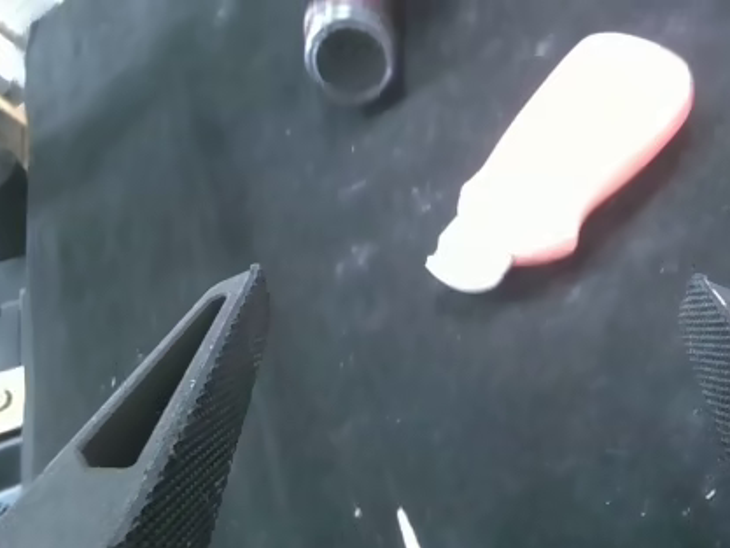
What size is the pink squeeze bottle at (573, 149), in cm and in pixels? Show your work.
Real span ≈ 12.0 cm
Opposite edges: (455, 287), (660, 48)
Span in pixels = sqrt((660 - 455)^2 + (287 - 48)^2) = 315 px
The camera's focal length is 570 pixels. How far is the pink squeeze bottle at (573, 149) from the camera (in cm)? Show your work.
Distance from the camera = focal length * real span / span in pixels = 570 * 12.0 / 315 = 21.7 cm
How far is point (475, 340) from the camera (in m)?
0.225
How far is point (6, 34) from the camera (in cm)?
244.9
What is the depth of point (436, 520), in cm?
20.0
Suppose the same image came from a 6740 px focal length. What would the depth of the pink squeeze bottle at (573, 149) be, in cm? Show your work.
Distance from the camera = focal length * real span / span in pixels = 6740 * 12.0 / 315 = 256.8 cm
